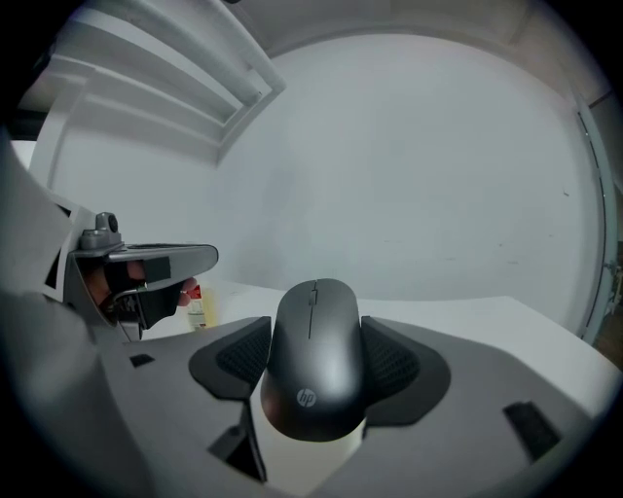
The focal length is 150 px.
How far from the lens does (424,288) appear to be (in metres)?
0.51

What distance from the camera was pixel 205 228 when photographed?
2.594 ft

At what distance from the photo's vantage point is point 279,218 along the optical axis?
0.70 m

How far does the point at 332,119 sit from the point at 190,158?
2.783 feet

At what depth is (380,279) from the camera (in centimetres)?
57.5

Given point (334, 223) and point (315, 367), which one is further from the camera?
point (334, 223)

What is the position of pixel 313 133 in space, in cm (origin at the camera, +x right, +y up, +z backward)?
(-0.3, 53.7, -58.9)

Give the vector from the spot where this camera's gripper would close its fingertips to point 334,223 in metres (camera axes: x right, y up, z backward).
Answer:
(0.090, 0.157, -0.505)

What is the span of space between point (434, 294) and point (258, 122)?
1271 mm

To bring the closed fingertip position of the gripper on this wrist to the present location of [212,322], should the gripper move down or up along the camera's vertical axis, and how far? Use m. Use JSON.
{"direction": "down", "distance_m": 0.122}

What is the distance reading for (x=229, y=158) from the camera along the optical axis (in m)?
0.78

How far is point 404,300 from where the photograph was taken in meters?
0.55

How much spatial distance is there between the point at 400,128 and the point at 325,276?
72.7 centimetres

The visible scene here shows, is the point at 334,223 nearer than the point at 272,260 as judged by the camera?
Yes

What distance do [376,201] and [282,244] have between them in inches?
18.21

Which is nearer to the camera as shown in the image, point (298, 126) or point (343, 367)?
point (343, 367)

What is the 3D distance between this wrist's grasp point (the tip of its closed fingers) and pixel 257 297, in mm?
466

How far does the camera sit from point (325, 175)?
0.60 metres

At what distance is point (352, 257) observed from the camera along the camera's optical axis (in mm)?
603

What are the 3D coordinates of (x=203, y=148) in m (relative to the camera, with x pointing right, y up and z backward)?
(-0.725, 0.653, -0.716)

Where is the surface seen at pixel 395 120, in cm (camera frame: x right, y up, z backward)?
(34.6, 54.7, -46.1)

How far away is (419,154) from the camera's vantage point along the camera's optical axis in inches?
17.98

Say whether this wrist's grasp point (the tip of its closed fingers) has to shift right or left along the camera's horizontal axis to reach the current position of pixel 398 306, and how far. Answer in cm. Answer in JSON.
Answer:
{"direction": "right", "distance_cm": 27.4}

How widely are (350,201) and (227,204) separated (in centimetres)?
73.1

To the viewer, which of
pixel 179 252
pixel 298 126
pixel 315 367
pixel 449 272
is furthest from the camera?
pixel 298 126

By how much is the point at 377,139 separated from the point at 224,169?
89.5 centimetres

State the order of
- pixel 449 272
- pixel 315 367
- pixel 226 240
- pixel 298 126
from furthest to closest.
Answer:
1. pixel 226 240
2. pixel 298 126
3. pixel 449 272
4. pixel 315 367
